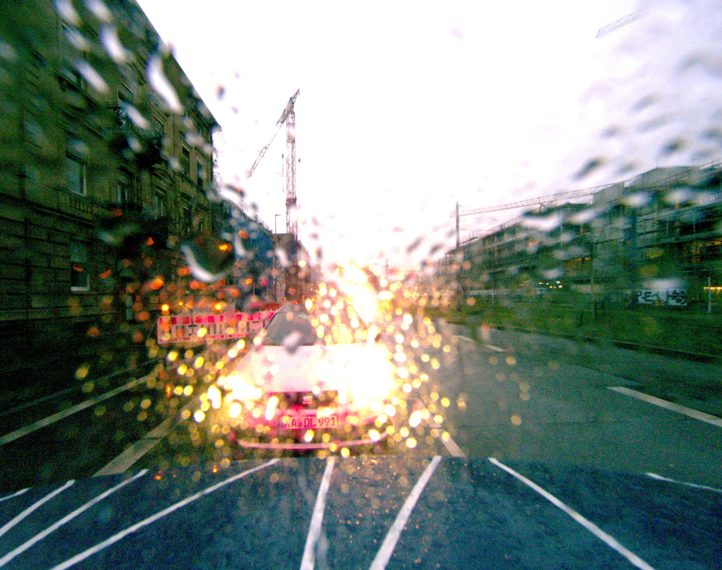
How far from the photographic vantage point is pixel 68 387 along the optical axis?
5546mm

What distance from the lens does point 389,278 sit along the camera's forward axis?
68.4 m

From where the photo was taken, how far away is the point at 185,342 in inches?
390

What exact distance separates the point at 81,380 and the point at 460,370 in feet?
26.5

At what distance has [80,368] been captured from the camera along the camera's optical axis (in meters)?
6.91

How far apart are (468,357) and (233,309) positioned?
17695 mm

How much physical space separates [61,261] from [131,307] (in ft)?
16.6

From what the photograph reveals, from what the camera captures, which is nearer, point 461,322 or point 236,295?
point 461,322

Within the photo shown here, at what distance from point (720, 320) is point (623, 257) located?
42772mm

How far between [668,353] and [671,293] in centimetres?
4755

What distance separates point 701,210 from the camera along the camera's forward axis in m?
44.6

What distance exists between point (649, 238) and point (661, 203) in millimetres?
4951

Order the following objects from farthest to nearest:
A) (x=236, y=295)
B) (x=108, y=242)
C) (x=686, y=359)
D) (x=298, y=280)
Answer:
(x=298, y=280), (x=236, y=295), (x=108, y=242), (x=686, y=359)

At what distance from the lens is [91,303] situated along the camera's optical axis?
10989 millimetres

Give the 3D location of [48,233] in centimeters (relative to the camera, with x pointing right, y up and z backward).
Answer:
(-1024, 167, -939)

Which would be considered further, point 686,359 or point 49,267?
point 49,267

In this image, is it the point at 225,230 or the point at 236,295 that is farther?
the point at 225,230

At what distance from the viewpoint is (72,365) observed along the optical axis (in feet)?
23.4

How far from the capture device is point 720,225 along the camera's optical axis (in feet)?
139

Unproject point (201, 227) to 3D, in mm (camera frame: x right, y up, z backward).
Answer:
(-11672, 4201, -21999)

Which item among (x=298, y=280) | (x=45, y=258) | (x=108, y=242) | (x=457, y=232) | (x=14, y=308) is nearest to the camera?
(x=14, y=308)

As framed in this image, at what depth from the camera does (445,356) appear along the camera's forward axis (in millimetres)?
8220

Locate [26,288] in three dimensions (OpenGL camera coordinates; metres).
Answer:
(-10.19, -0.09, -8.60)
